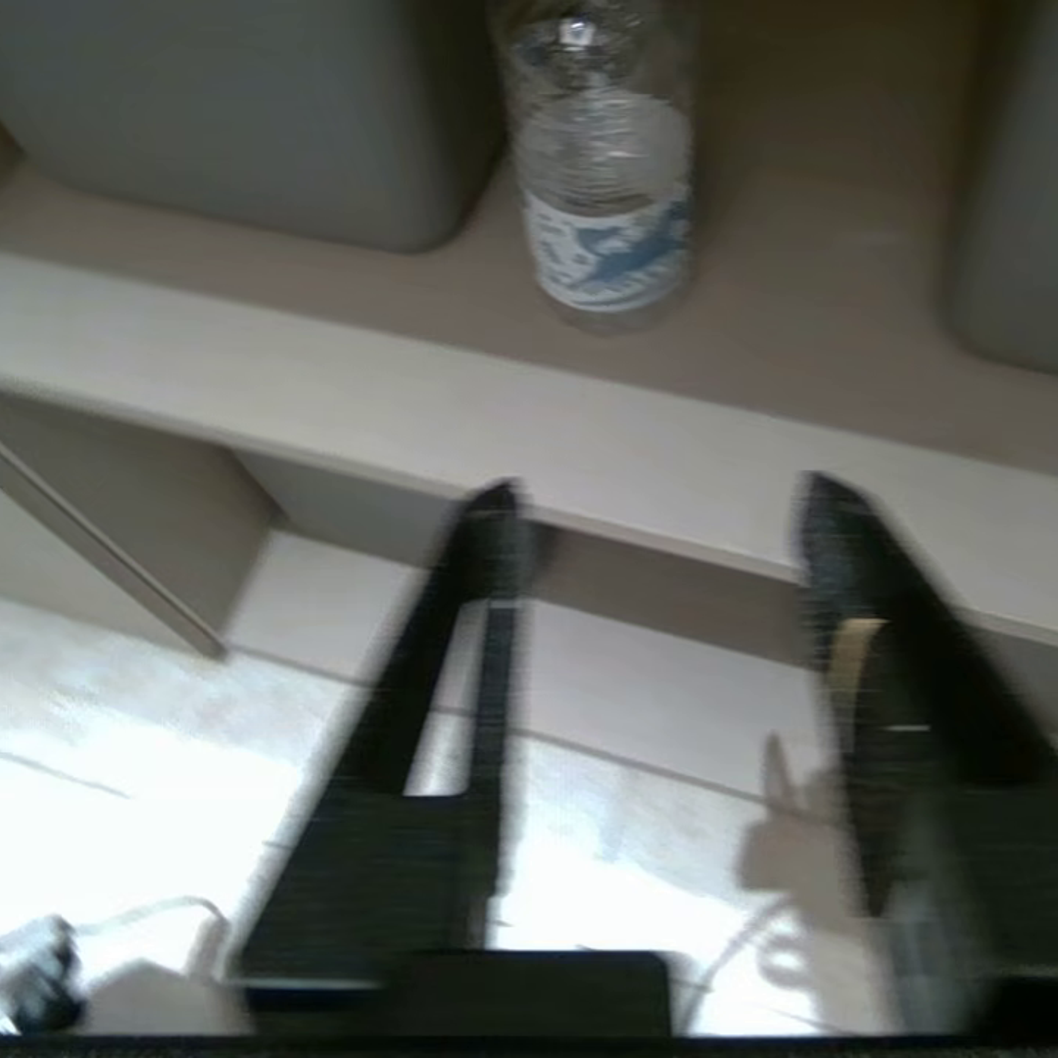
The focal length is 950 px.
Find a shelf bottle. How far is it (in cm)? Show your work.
Pixel: (600, 163)
Edges: (513, 164), (692, 164)
Size in pixels = 692 - 513 = 179 px
Actual size: about 6.9 cm
Depth = focal length * actual size / size in pixels = 950 * 6.9 / 179 = 36.6 cm
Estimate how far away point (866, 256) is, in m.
0.432
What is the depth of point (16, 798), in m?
0.804
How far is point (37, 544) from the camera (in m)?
0.639
